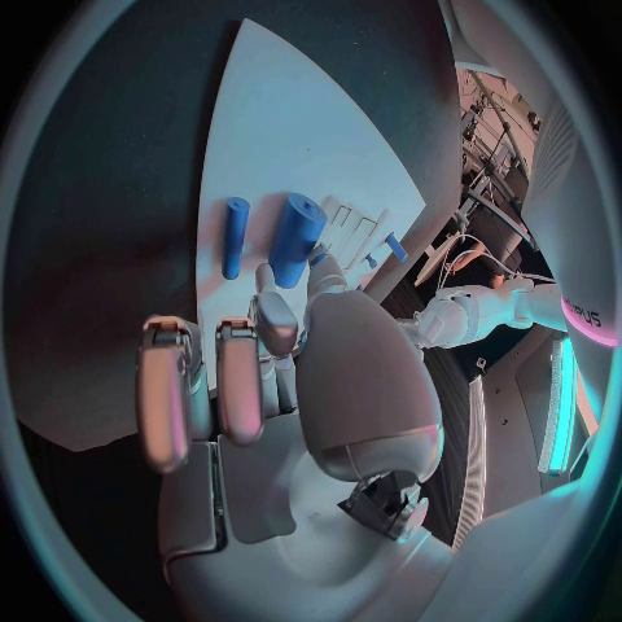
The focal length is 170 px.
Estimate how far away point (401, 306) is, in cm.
209.3
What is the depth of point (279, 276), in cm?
14.2
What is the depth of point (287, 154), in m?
0.10
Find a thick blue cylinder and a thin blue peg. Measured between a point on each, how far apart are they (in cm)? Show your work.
Thick blue cylinder: at (299, 236), depth ≈ 11.8 cm
Thin blue peg: at (235, 236), depth ≈ 10.3 cm
Gap in the image plane ≈ 4.2 cm
Depth gap = 11.8 - 10.3 = 1.5 cm
Total distance = √(gap in the image plane² + depth gap²) = √(4.2² + 1.5²) = 4.5 cm
